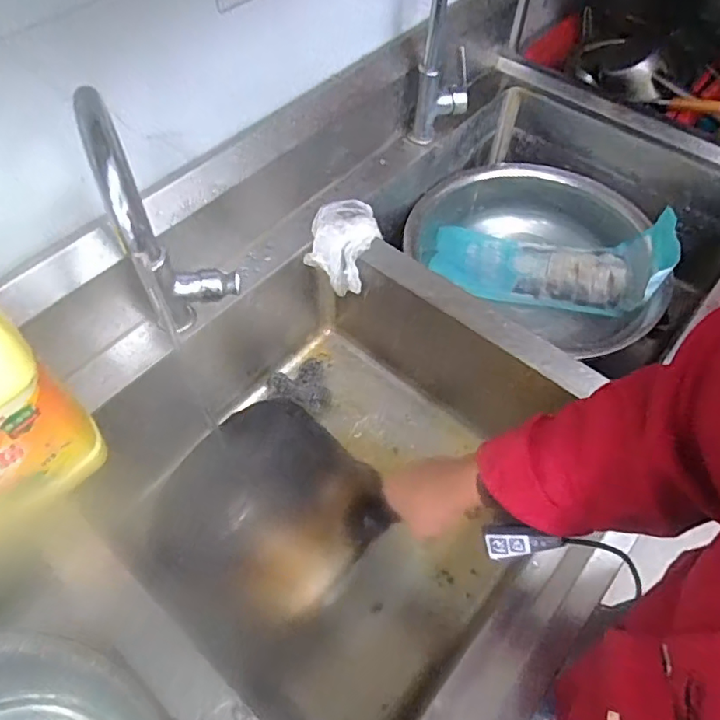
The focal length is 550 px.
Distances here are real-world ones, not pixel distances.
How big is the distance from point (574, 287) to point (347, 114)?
1.683 feet

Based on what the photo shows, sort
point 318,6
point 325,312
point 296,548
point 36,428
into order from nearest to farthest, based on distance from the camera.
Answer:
point 36,428
point 296,548
point 318,6
point 325,312

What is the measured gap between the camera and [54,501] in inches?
23.63

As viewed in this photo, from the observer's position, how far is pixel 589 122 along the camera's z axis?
3.565ft

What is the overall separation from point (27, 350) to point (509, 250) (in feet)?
2.816

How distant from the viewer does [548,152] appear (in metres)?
1.146

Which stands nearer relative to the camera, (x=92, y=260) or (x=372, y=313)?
(x=92, y=260)

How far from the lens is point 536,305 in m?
1.015

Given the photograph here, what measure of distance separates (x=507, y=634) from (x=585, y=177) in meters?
0.915

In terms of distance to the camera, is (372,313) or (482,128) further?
(482,128)

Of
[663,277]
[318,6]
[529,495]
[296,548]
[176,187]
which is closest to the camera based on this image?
[529,495]

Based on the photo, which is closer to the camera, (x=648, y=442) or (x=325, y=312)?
(x=648, y=442)

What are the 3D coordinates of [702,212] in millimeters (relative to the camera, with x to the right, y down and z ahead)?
(653, -281, 1046)

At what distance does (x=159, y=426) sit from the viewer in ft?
3.117

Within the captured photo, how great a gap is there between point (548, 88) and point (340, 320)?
644 millimetres

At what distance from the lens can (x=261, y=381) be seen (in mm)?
1014

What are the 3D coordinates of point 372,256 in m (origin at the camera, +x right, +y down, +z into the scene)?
(0.019, -0.161, 0.853)

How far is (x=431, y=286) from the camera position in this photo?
0.826 metres

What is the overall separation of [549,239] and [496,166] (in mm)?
197

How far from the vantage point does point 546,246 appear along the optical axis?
1079 mm

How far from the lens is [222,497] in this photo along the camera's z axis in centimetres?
59.5

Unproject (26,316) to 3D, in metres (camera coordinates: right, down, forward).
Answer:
(-0.380, -0.050, 0.624)

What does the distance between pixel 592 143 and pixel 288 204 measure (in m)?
0.634
